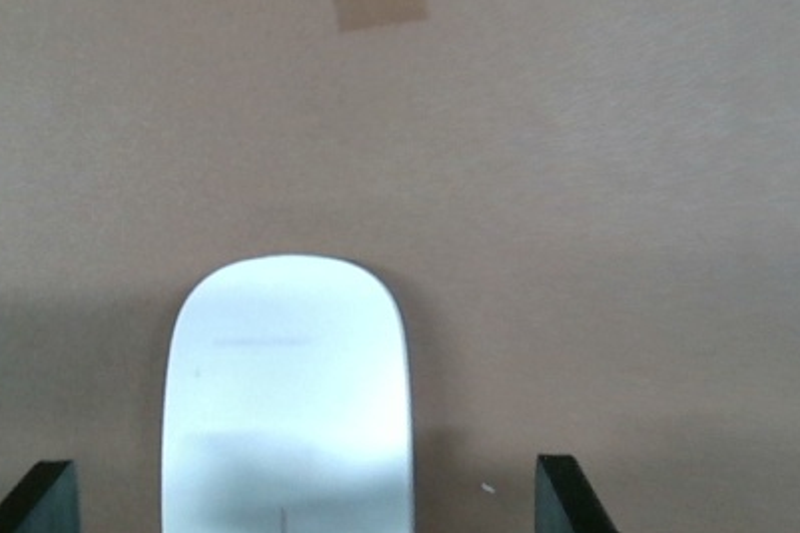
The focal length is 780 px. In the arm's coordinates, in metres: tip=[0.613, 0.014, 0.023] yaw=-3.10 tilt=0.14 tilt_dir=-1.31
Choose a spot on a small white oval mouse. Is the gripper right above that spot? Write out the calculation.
Small white oval mouse: pixel (290, 444)
Going straight down, the gripper lands at: (316, 454)
Gap right in the picture ≈ -0.006 m
Gap up in the picture ≈ 0.002 m
Picture right, in the arm's axes = (cos(yaw), sin(yaw)) = (cos(-3.10), sin(-3.10)) = (-0.999, -0.042)
Picture up, in the arm's axes = (-sin(yaw), cos(yaw)) = (0.042, -0.999)
Move = gap right * picture right + gap up * picture up = -0.006 * (-0.999, -0.042) + 0.002 * (0.042, -0.999) = (0.006, -0.002) m
New position = tip + move = (0.613, 0.014) + (0.006, -0.002) = (0.619, 0.012) m
Length of the move = sqrt(0.006^2 + (-0.002)^2) = 0.006 m
Lined up (within 0.02 m)? 0.006 < 0.02, so yes
